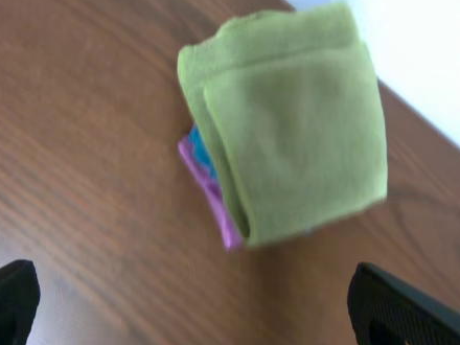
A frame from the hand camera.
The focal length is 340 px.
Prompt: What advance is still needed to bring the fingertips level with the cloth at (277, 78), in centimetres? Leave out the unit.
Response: 18.7

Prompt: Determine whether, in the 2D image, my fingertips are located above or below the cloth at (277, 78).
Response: Below.

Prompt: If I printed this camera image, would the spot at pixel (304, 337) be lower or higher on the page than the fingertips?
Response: Lower.

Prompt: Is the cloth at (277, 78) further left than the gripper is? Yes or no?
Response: No.

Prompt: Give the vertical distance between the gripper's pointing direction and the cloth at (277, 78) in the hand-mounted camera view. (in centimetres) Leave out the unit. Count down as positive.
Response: -1.3

